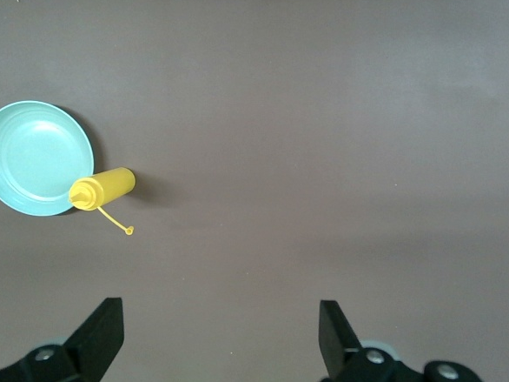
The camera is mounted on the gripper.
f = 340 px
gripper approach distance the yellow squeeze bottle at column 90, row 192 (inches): 11.6
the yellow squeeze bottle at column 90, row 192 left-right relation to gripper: left
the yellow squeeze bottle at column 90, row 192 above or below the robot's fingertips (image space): above
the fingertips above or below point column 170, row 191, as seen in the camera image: below
